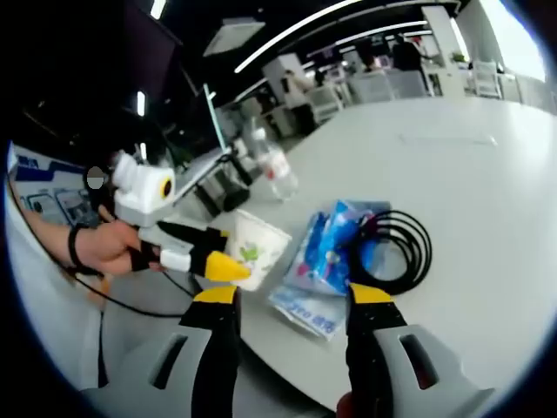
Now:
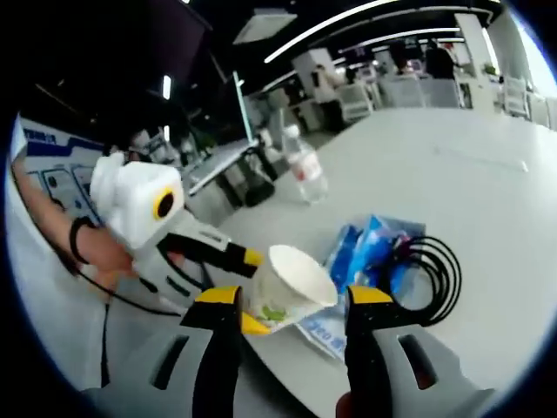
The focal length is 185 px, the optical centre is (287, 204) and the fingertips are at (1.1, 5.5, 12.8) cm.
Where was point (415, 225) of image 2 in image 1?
[380, 203]
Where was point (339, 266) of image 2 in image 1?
[311, 249]
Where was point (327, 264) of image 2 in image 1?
[301, 250]
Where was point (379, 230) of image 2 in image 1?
[346, 212]
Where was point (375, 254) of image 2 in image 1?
[344, 235]
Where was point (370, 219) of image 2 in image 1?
[336, 204]
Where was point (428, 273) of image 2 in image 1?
[399, 246]
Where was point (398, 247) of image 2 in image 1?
[364, 224]
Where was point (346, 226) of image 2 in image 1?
[316, 215]
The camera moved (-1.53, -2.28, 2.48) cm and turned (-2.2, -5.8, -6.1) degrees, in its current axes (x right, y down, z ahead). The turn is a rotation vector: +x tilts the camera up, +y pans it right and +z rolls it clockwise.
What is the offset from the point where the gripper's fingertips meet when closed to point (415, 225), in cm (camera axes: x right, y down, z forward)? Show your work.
Same point in image 1: (380, 203)
Lens distortion: too large to triangulate
Estimated depth ≈ 21.1 cm
Right of the camera ≈ 17.8 cm
Down from the camera ≈ 2.9 cm
Offset = (right, down, depth) - fingertips = (17.8, 2.9, 21.1) - (1.1, 5.5, 12.8) = (16.7, -2.6, 8.3) cm
Would closing now pinch that exact spot? no
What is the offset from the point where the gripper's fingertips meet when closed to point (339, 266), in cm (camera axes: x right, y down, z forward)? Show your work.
Same point in image 1: (311, 249)
Lens distortion: too large to triangulate
Estimated depth ≈ 22.2 cm
Right of the camera ≈ 6.7 cm
Down from the camera ≈ 8.0 cm
Offset = (right, down, depth) - fingertips = (6.7, 8.0, 22.2) - (1.1, 5.5, 12.8) = (5.6, 2.5, 9.4) cm
Would closing now pinch that exact spot? no
